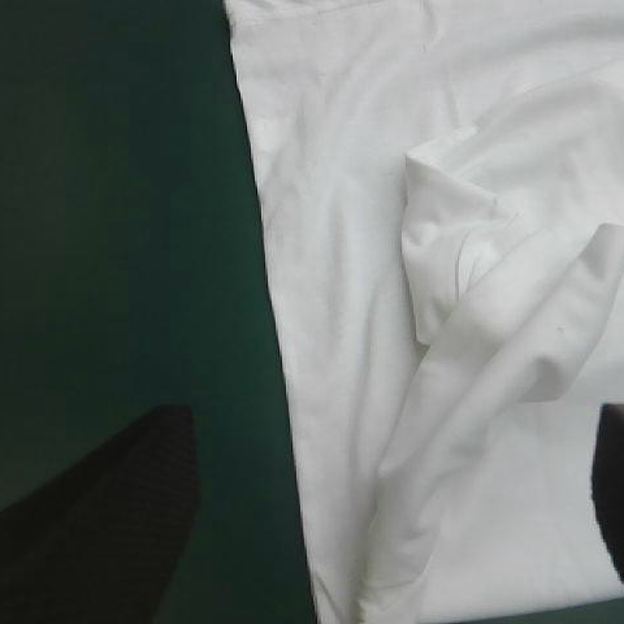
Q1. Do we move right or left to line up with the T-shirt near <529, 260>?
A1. Relative to my fingers, the T-shirt near <529, 260> is on my right.

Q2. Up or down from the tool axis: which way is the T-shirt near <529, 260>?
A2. In the gripper's own frame, the vertical direction toward the T-shirt near <529, 260> is down.

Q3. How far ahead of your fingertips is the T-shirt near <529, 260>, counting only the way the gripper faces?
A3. The along-axis distance from the fingertips to the T-shirt near <529, 260> works out to 0.200m.

